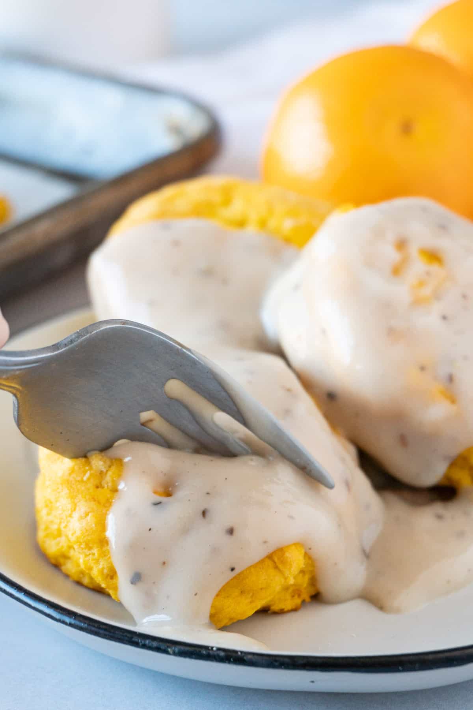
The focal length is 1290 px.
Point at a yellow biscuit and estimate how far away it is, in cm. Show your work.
Pixel: (91, 556)
Opposite edges: (35, 498), (308, 598)
Apparent size = √((308 − 35)² + (598 − 498)²) = 291 px
Real size ≈ 5.9 cm
Distance from the camera = focal length × real size / apparent size = 1290 × 5.9 / 291 = 26.2 cm
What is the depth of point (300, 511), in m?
0.263
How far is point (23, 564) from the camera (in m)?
0.272
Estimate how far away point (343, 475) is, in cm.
27.9
